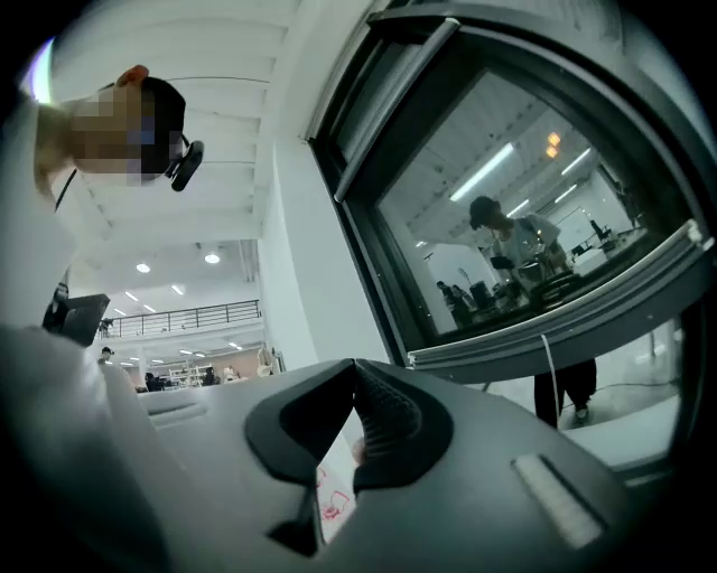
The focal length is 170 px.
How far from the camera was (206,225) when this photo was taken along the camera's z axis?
1379 millimetres

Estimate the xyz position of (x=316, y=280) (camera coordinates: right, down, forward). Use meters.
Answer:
(-0.132, 0.002, 0.539)

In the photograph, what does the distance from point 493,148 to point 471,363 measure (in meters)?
0.494

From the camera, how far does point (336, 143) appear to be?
0.990 meters

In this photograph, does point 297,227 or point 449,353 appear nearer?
point 449,353

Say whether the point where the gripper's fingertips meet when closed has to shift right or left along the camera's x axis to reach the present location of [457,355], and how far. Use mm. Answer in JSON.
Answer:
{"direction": "right", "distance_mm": 259}

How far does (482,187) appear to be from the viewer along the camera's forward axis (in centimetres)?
29.3

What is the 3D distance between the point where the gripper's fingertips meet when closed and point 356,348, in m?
0.419

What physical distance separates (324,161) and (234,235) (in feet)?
4.398

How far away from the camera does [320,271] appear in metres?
0.559

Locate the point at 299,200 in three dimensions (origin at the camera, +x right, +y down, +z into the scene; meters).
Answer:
(-0.245, -0.338, 0.663)

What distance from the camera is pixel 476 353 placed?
0.329 meters

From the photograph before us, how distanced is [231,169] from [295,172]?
39.02 inches

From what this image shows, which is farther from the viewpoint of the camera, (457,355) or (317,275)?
(317,275)

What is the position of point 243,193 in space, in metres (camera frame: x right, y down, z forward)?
(-1.129, -0.865, 1.388)

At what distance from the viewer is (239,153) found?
1.042m

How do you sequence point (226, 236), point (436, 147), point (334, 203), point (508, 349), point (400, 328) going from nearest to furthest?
point (508, 349), point (436, 147), point (400, 328), point (334, 203), point (226, 236)

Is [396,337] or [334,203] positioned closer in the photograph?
[396,337]

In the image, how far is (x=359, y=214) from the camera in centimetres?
64.3

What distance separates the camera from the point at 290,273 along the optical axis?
560 millimetres

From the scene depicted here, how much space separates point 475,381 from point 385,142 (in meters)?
0.756

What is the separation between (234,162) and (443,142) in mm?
1621

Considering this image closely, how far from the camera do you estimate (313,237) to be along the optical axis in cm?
60.8

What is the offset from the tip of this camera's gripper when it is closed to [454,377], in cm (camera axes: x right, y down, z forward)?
(25.7, 20.0, 25.8)

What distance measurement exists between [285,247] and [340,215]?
275 millimetres

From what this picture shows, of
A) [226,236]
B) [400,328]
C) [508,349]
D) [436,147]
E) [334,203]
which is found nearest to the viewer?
[508,349]

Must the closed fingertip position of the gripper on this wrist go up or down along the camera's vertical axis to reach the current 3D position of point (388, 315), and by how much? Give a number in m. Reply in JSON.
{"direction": "down", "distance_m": 0.063}
